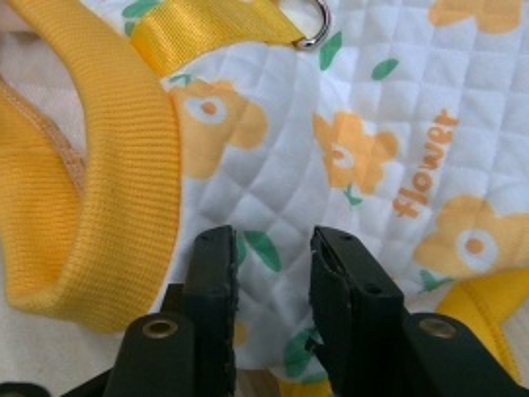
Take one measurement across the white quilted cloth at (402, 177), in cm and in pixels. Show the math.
Actual size ≈ 8.2 cm
Edges: (330, 39), (455, 278)
Size in pixels = √((455 − 330)² + (278 − 39)²) = 270 px
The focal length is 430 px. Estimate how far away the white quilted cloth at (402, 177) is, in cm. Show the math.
Distance = focal length × actual size / size in pixels = 430 × 8.2 / 270 = 13.1 cm
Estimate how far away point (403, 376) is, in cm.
6.8
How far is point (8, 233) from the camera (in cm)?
8.9
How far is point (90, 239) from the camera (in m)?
0.078
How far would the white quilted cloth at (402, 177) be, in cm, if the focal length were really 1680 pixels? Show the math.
Distance = focal length × actual size / size in pixels = 1680 × 8.2 / 270 = 51.0 cm
